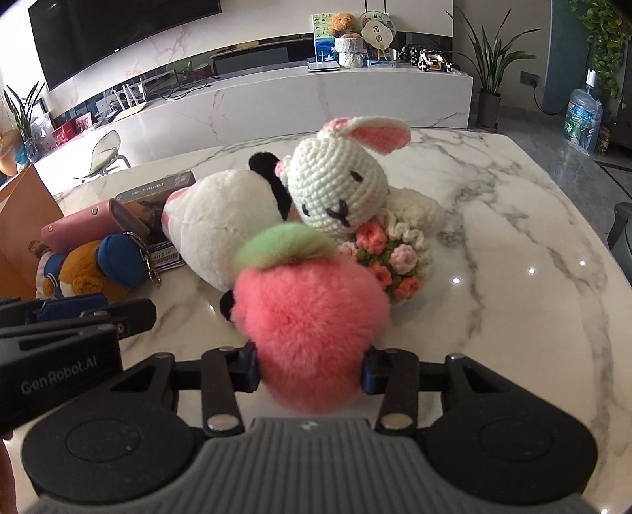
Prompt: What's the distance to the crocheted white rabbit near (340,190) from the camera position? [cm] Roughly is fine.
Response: 15 cm.

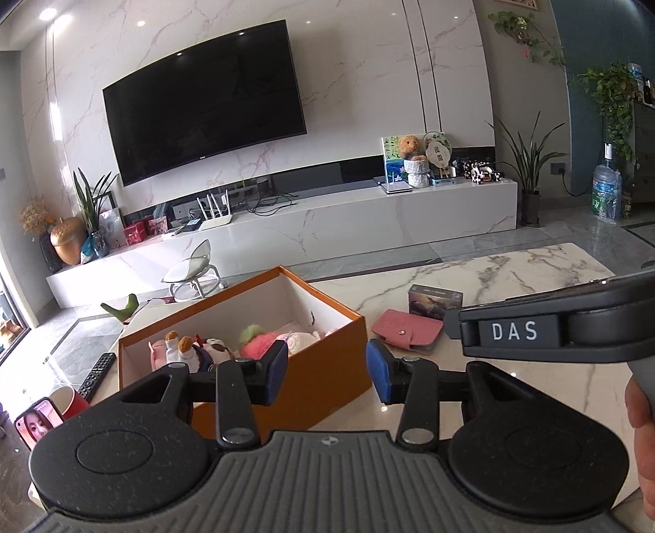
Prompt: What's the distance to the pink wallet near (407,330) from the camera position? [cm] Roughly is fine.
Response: 44 cm.

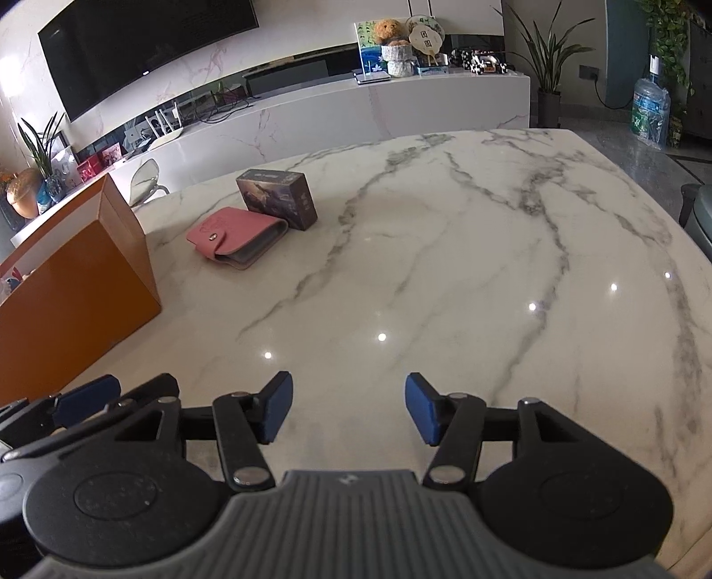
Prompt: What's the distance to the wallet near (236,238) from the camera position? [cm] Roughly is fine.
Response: 31 cm.

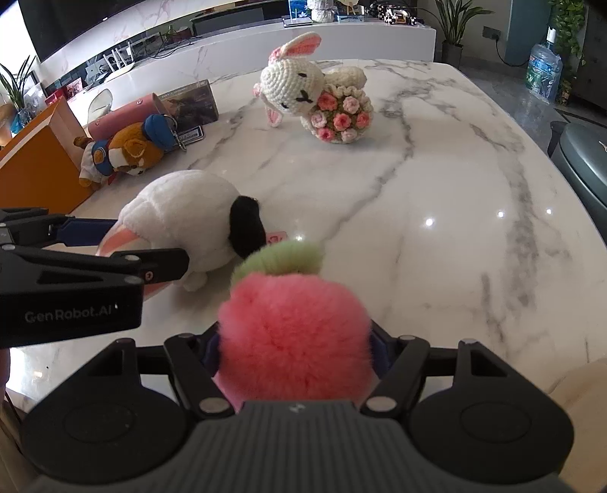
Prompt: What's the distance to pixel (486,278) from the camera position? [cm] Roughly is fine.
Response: 18 cm.

